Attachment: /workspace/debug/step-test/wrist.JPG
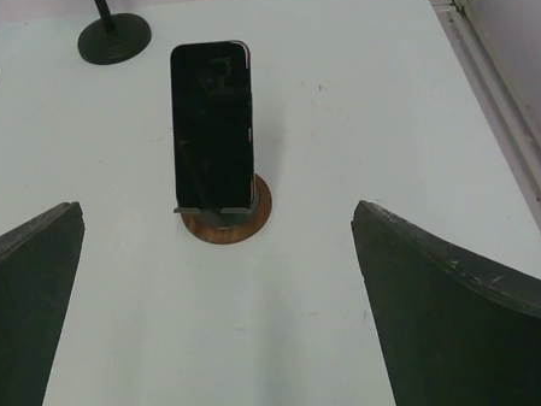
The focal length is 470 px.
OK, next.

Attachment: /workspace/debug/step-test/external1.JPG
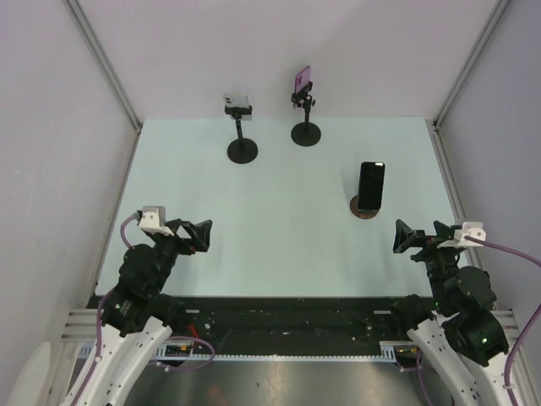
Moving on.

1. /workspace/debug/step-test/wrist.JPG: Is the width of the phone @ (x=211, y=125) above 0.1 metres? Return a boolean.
false
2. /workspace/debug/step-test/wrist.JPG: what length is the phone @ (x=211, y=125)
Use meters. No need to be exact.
0.17 metres
